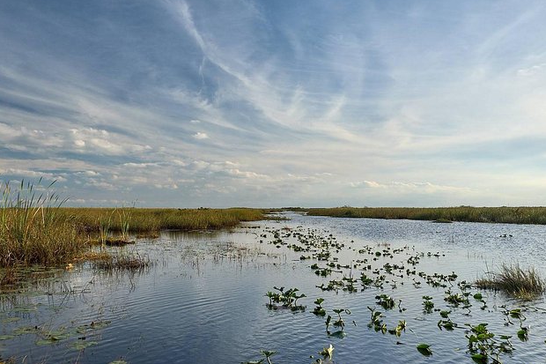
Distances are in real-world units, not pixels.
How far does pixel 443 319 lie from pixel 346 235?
25.4 meters

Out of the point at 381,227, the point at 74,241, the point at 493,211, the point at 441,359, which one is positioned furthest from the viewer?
the point at 493,211

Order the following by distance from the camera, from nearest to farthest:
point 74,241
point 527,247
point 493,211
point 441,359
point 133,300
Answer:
point 441,359
point 133,300
point 74,241
point 527,247
point 493,211

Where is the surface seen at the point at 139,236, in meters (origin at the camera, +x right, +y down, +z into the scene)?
(-11.59, 4.77, 32.52)

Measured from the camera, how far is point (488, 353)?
8529 mm

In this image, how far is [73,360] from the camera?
778 cm

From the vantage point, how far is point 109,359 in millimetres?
7970

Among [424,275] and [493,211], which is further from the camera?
[493,211]

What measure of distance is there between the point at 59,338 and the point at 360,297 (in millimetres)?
9454

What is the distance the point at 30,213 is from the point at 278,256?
1314 cm

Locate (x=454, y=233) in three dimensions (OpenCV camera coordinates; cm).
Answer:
(1853, 523, 3747)

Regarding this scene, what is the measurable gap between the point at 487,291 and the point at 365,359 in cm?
884

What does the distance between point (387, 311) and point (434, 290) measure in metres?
4.02

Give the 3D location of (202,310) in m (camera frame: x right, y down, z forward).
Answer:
(-2.18, 4.02, 11.65)

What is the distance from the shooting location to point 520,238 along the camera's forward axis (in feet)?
103

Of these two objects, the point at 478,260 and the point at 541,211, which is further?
the point at 541,211

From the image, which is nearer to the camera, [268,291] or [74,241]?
[268,291]

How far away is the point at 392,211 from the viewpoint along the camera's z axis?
74.4m

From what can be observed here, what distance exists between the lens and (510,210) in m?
61.6

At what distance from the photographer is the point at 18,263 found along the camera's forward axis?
16.6 meters

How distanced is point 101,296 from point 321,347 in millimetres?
8105

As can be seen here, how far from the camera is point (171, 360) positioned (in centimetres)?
806

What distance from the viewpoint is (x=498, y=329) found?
10.1 m
